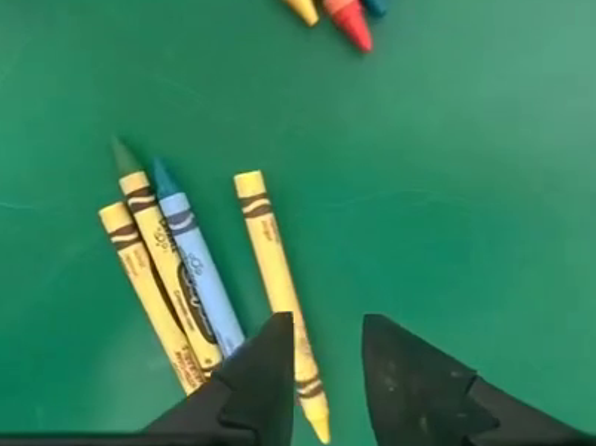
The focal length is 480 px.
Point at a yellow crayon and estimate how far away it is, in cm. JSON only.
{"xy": [249, 184], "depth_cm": 14.6}
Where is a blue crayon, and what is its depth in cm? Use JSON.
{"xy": [174, 202], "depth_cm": 14.8}
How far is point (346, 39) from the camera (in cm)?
13.9
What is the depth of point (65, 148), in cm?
15.4
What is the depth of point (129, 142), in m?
0.151
